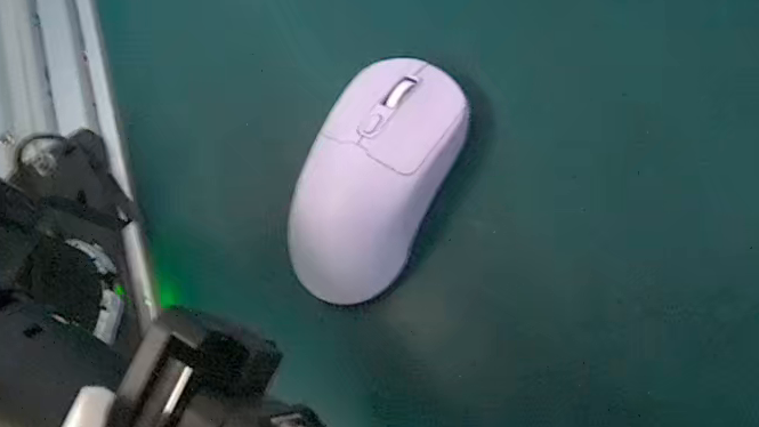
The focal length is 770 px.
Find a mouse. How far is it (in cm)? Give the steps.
Position in the image: (393, 134)
Endpoints: (310, 150), (430, 207)
Span in pixels = √((430 − 310)² + (207 − 150)²) = 133 px
True span ≈ 6.0 cm
Depth = focal length × true span / span in pixels = 770 × 6.0 / 133 = 34.7 cm
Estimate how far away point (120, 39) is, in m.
0.479
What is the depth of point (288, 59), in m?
0.419
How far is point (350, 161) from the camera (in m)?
0.340
